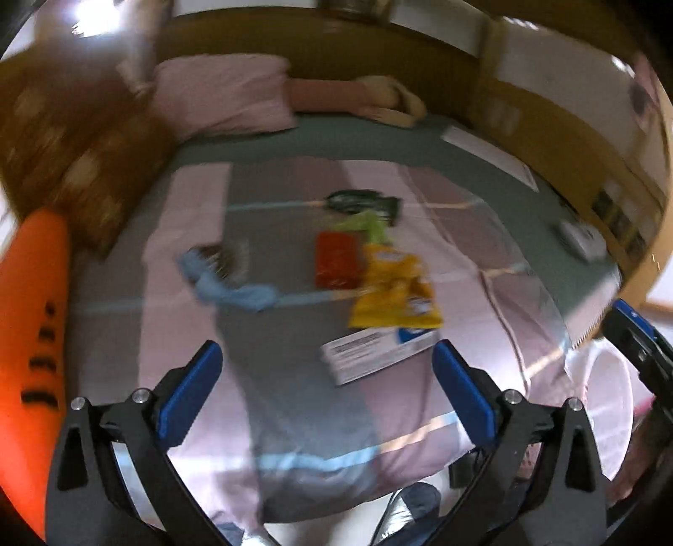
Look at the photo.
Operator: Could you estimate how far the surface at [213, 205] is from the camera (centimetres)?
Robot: 43.5 centimetres
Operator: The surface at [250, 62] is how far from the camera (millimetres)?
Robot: 694 millimetres
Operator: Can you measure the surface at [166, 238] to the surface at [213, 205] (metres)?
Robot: 0.113 metres
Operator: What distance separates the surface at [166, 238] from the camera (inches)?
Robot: 14.2 inches
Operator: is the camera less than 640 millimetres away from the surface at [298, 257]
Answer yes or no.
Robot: yes
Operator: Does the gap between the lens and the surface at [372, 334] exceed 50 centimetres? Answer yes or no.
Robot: no
